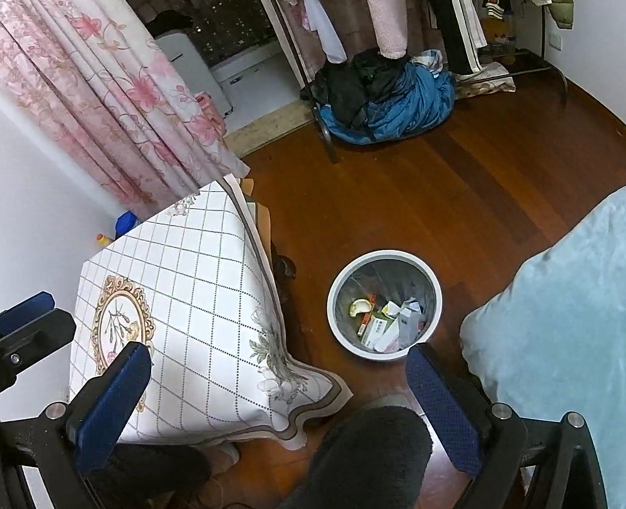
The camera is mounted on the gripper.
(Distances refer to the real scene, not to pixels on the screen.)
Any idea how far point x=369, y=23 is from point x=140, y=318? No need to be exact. 143 cm.
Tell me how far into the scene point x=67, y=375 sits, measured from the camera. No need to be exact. 77 cm.
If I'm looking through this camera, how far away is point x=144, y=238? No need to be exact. 73 cm.
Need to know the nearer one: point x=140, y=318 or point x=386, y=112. Point x=140, y=318.
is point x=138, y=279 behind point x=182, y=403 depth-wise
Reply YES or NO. YES.
